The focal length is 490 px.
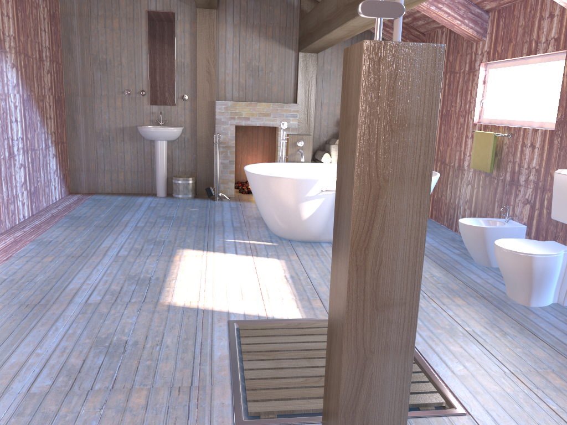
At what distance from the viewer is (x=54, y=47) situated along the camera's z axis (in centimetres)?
605

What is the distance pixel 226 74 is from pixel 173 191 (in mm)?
1737

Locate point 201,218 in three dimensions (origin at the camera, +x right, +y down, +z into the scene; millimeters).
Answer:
(-920, 71, 5493)

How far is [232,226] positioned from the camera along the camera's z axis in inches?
206

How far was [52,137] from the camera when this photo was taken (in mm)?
6004

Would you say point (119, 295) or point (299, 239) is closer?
point (119, 295)

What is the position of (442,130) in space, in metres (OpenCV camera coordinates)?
(1.83, -0.95, 5.67)

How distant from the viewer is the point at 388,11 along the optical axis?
1718mm

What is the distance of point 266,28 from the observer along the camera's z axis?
6606 millimetres

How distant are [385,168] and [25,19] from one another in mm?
5085

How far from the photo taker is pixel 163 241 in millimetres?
4557

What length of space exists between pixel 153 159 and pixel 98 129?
2.67ft

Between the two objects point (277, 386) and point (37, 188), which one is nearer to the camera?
point (277, 386)

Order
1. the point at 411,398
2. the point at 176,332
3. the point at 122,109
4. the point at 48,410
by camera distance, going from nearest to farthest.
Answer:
the point at 48,410, the point at 411,398, the point at 176,332, the point at 122,109

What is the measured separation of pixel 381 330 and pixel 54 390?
1.49m

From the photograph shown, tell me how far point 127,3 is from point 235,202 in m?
2.91

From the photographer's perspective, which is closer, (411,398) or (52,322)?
(411,398)

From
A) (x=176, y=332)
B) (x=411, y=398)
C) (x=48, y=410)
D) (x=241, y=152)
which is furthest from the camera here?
(x=241, y=152)

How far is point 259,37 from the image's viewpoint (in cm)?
662

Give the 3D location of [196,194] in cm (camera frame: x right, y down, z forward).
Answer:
(-123, -25, 692)

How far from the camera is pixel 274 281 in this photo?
11.9 feet

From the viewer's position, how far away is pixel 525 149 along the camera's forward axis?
4.10 metres

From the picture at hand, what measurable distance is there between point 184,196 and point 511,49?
4189 millimetres
